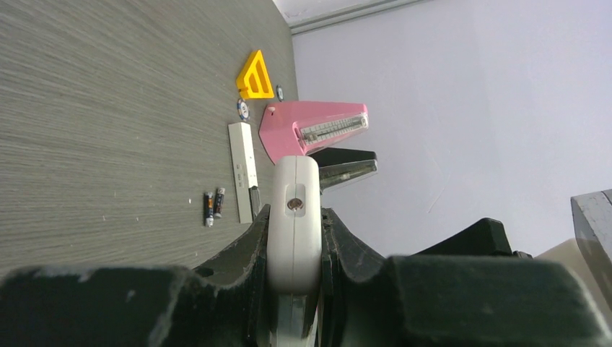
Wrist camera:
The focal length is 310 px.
Q: From the surface at x=94, y=48, how far is the surface at x=156, y=196, in millimetres?
A: 144
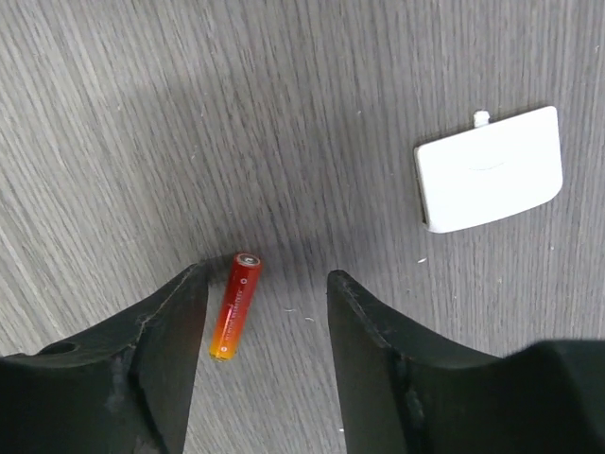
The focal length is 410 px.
Q: From the surface at x=290, y=274, how far is the surface at x=542, y=301, in millimetres?
A: 111
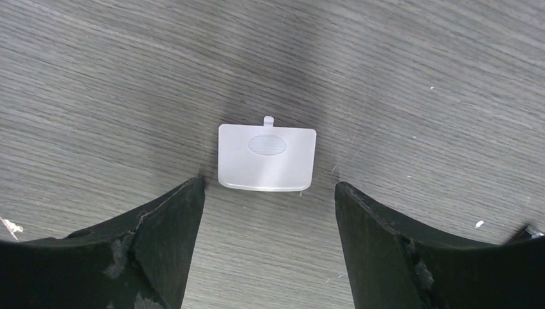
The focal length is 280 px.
Q: From the surface at x=189, y=129, how far is the surface at x=494, y=124, in millimetres?
A: 159
